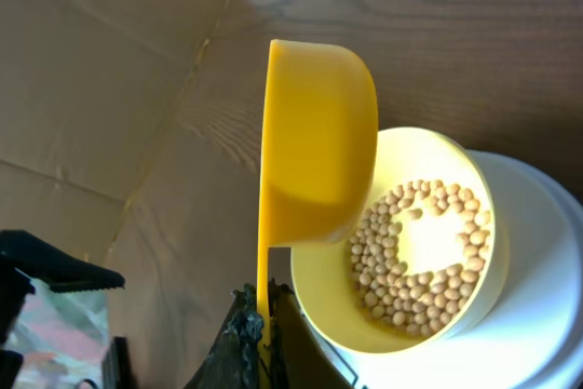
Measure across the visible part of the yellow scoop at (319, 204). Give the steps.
Real size ≈ 2.9 cm
Endpoints: (260, 201), (361, 207)
Size in pixels = √((361 − 260)² + (207 − 201)²) = 101 px
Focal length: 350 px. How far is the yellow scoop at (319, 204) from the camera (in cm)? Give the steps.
Distance = focal length × real size / size in pixels = 350 × 2.9 / 101 = 10.0 cm
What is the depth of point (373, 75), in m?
0.35
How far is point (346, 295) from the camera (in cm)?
21.5
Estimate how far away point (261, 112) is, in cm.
50.7
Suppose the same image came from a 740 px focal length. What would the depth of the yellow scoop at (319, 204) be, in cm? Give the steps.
Distance = focal length × real size / size in pixels = 740 × 2.9 / 101 = 21.2 cm
